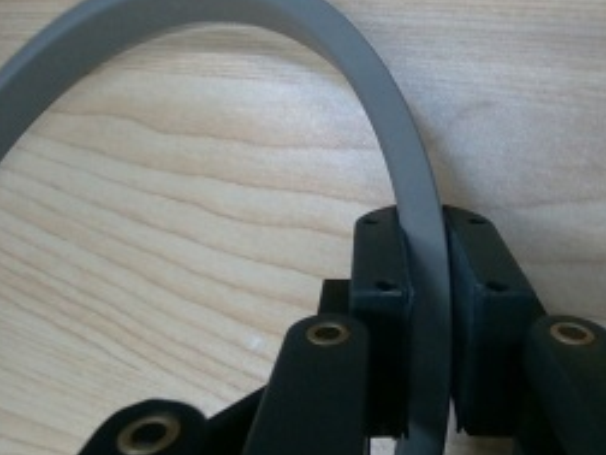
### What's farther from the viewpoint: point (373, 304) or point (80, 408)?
Point (80, 408).

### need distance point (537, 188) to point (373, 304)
Approximately 2.1 inches.

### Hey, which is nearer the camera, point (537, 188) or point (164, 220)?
Point (537, 188).

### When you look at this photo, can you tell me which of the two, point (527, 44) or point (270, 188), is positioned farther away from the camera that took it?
Point (270, 188).

